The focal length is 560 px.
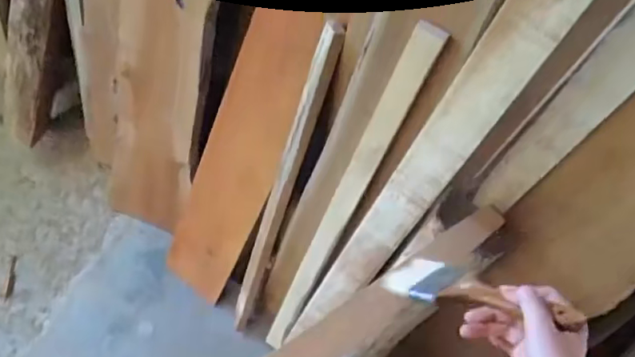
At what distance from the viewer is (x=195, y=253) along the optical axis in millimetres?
1240

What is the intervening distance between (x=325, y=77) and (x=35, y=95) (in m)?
0.88

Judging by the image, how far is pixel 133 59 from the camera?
3.470 feet

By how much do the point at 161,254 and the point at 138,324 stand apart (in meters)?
0.17

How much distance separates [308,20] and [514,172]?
382 mm

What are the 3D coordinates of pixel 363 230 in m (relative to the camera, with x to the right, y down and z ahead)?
(0.072, 0.082, 0.874)

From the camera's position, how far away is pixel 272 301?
47.89 inches

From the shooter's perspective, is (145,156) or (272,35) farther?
(145,156)

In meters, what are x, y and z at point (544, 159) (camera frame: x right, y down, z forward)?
(0.296, -0.025, 0.731)

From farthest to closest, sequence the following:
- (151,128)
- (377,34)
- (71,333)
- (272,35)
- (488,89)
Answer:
(71,333), (151,128), (272,35), (377,34), (488,89)

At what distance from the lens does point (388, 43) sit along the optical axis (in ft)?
2.30

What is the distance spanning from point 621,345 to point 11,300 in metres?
1.31

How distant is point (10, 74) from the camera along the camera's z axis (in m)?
1.34

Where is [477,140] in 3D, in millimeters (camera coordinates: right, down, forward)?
(192, -46, 675)

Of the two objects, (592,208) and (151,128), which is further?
(151,128)

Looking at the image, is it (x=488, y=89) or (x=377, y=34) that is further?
(x=377, y=34)

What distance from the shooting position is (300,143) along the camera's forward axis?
3.011 feet

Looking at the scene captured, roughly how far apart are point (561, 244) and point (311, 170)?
402 mm

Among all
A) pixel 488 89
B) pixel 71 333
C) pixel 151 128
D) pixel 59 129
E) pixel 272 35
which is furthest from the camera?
pixel 59 129

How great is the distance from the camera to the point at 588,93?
643mm

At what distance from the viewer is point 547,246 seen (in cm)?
81.8

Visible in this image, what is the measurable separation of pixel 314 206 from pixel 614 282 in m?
0.47

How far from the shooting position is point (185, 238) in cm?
122.7
